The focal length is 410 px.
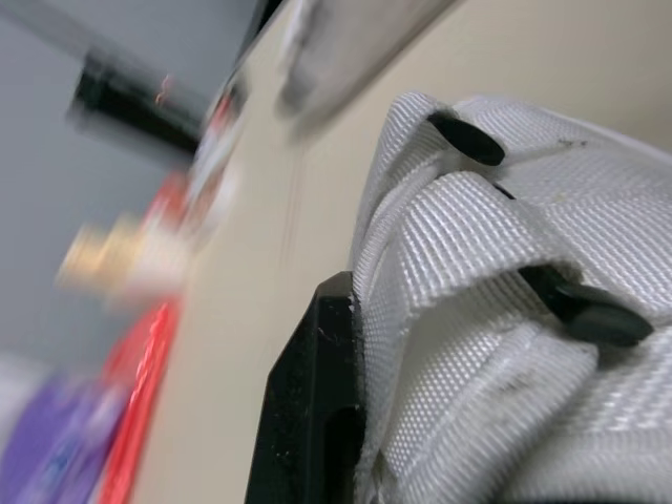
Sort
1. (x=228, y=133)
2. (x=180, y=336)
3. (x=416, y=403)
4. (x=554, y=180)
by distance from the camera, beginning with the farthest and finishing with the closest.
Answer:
(x=228, y=133) > (x=180, y=336) > (x=554, y=180) > (x=416, y=403)

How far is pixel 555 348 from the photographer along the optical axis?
56 millimetres

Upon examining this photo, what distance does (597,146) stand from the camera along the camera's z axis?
3.47 inches

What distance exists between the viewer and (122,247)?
1.579ft

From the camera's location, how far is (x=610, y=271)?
6.3cm

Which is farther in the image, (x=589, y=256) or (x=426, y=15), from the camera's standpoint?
(x=426, y=15)

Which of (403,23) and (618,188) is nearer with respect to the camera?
(618,188)

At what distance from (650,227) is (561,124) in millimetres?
39

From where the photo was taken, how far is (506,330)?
0.190ft

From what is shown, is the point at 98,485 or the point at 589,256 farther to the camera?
the point at 98,485

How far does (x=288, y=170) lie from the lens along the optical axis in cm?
37.0

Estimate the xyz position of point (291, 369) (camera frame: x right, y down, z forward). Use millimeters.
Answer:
(-7, 18, 65)

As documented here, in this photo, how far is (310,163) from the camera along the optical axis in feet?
1.107

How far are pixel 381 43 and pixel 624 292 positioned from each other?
0.827 feet

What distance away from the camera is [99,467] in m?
0.375

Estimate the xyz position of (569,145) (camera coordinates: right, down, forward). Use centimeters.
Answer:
(5.0, -2.3, 8.9)

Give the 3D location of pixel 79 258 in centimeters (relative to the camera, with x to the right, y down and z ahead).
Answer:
(-29.7, 0.8, 47.3)

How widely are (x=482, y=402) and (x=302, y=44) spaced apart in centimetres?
28.5

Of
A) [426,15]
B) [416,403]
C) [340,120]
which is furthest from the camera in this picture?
[340,120]

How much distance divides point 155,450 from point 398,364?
15.06 inches

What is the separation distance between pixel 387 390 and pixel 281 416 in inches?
0.64

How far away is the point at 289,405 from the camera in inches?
2.38

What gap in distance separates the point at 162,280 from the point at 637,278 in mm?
482
